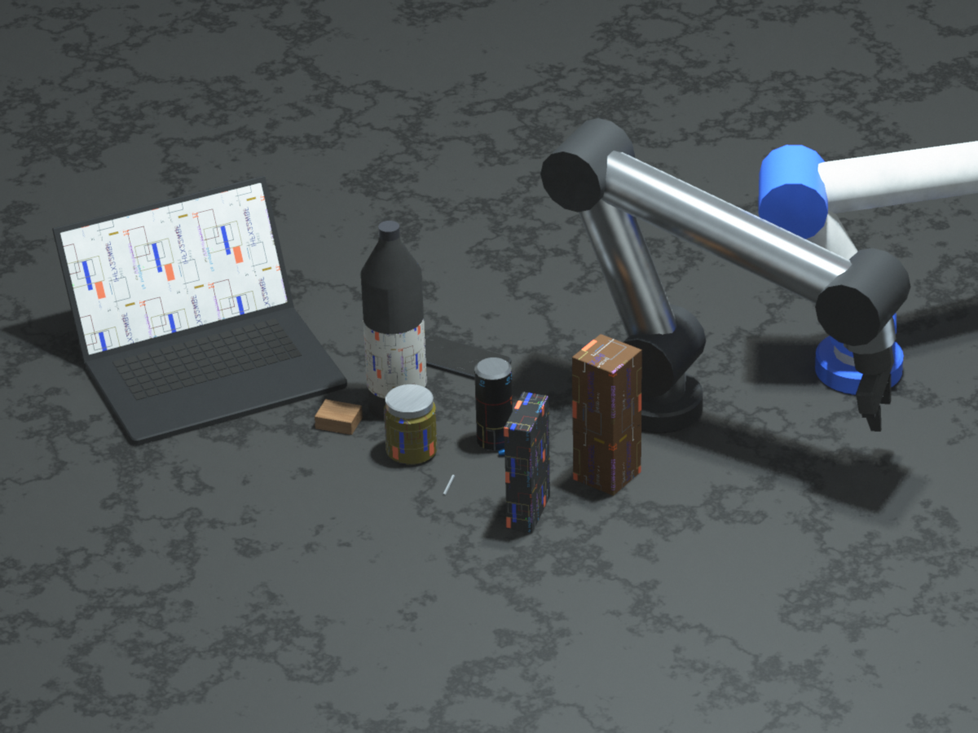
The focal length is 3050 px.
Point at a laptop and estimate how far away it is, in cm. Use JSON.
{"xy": [190, 312], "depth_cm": 465.6}
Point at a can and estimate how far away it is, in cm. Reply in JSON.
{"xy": [492, 401], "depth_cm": 435.7}
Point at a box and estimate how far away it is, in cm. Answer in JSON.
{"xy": [606, 414], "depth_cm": 424.4}
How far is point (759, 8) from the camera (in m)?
5.50
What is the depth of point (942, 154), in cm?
444.0
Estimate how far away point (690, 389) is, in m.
4.47
